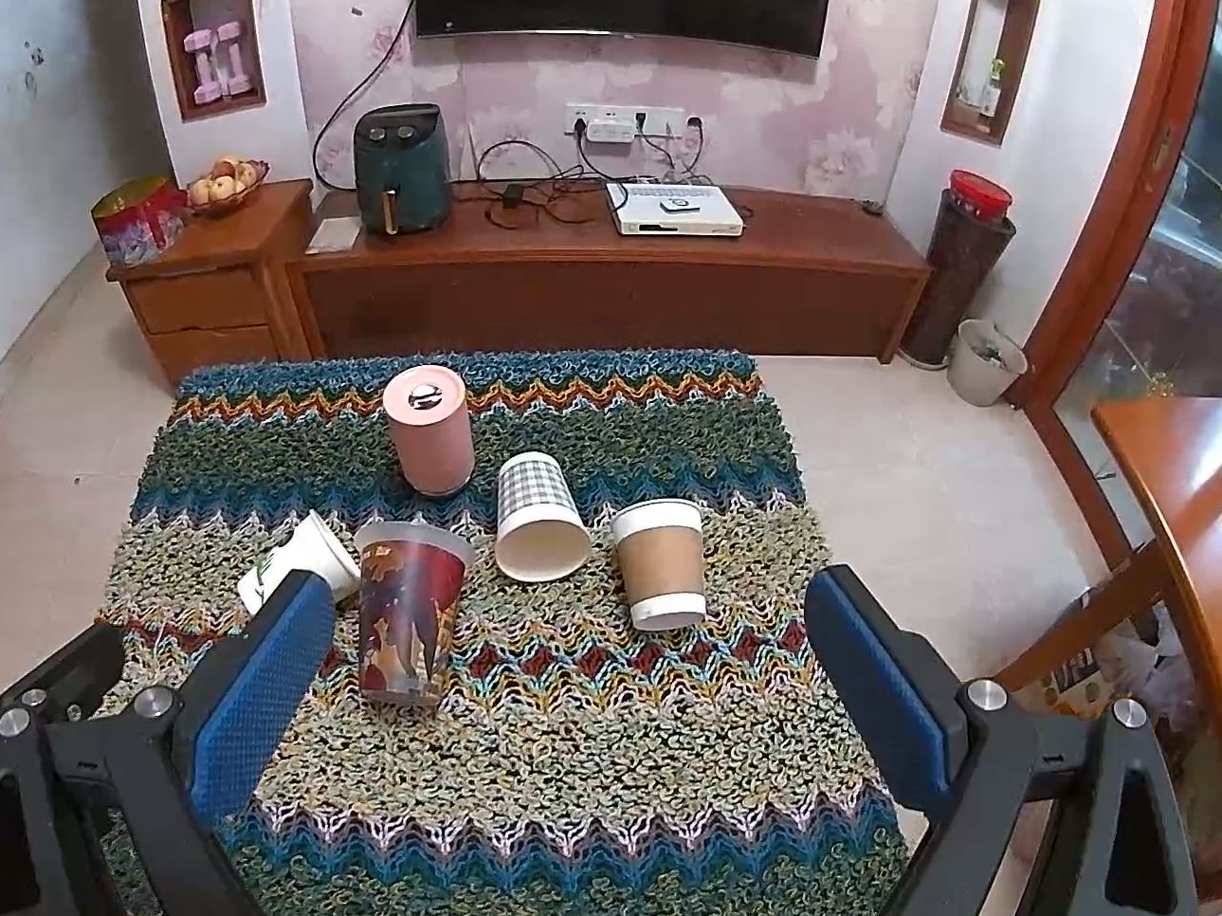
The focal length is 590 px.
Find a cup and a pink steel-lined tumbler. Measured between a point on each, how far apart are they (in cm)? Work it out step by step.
Cup: at (660, 547), depth ≈ 40.1 cm
Pink steel-lined tumbler: at (423, 401), depth ≈ 43.9 cm
Offset in the image plane ≈ 20.4 cm
Depth offset = 43.9 - 40.1 = 3.8 cm
Total distance = sqrt(offset in the image plane^2 + depth offset^2) = sqrt(20.4^2 + 3.8^2) = 20.8 cm
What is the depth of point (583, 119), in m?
1.48
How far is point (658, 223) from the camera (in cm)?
137.1
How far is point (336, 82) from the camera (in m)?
1.34
